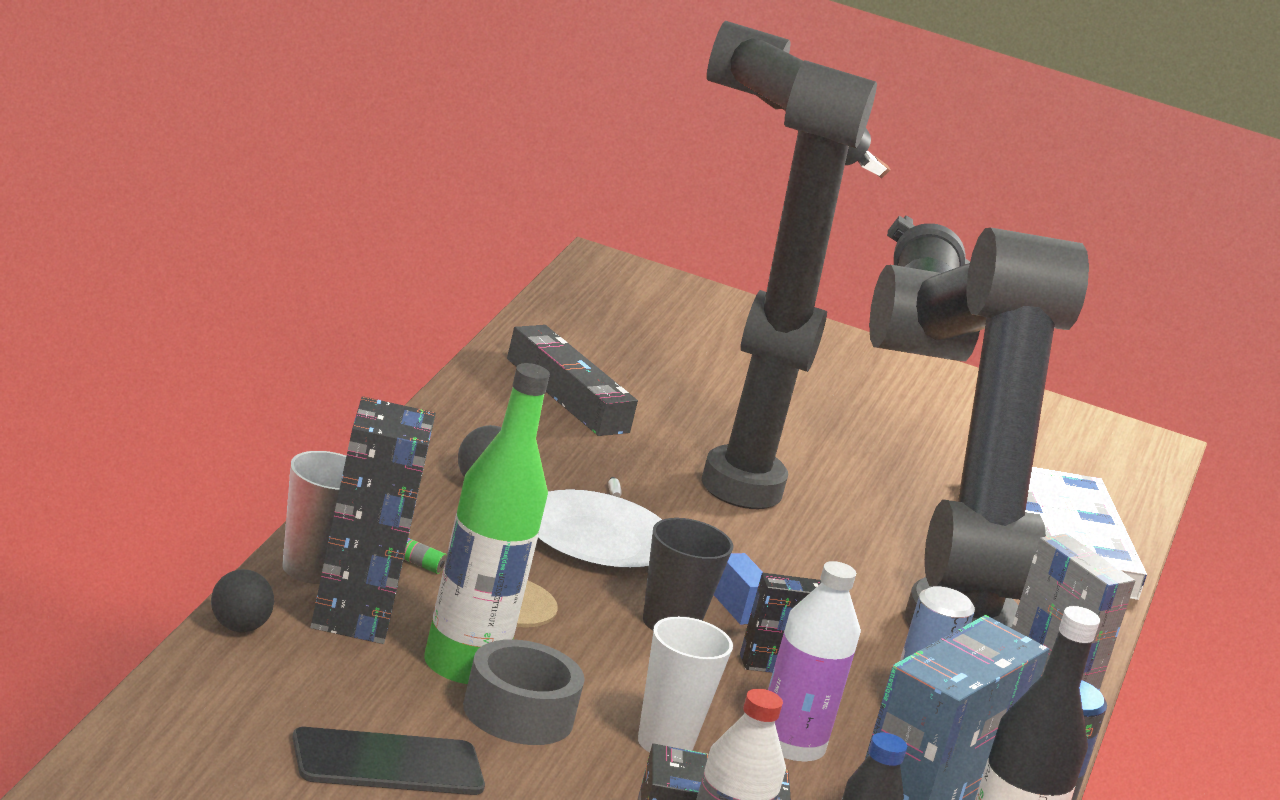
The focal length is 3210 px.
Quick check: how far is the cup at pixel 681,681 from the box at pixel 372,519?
0.32 m

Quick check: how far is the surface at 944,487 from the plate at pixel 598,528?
0.48 m

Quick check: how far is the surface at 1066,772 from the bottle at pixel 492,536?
0.55 m

